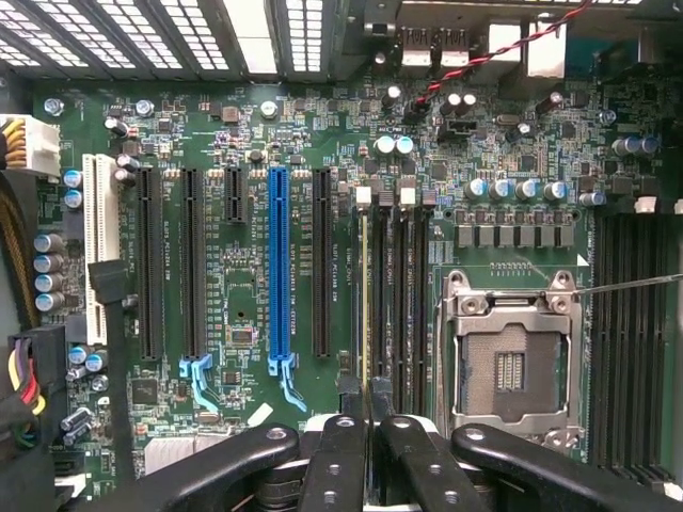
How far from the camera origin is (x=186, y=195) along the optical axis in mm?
191

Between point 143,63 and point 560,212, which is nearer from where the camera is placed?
point 143,63

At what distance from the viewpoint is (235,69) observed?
188 mm

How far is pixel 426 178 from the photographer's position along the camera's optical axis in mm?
208

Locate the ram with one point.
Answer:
(364, 309)

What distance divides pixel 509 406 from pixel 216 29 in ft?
0.704

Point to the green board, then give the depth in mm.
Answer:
(244, 129), 202 mm

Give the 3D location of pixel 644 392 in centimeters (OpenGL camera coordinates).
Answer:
(15.8, -6.8, -21.7)

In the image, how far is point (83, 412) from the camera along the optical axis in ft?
0.657

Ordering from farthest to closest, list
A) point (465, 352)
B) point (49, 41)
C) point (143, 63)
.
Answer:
point (465, 352), point (143, 63), point (49, 41)

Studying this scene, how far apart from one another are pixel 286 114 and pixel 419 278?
4.04 inches

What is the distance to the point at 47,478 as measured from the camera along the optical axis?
17.6cm

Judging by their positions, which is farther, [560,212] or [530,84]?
[560,212]

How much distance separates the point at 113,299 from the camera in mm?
181

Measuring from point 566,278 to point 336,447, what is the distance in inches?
6.70

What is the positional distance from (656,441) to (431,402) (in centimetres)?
12.2

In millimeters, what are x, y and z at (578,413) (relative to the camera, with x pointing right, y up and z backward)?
(124, -79, -217)

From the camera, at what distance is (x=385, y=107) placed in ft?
0.672

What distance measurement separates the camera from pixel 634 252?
21.4 cm
